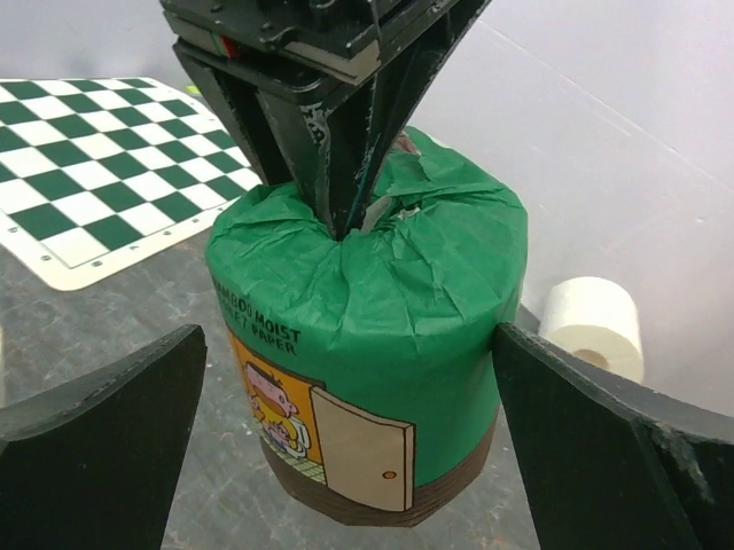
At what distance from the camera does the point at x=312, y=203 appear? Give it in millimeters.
About 165 millimeters

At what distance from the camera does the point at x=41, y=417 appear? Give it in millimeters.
About 78 millimeters

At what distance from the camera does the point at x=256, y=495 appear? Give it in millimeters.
About 313 millimeters

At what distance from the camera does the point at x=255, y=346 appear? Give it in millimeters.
About 150 millimeters

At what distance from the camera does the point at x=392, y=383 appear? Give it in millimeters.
About 138 millimeters

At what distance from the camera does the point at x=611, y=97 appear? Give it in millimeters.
About 559 millimeters

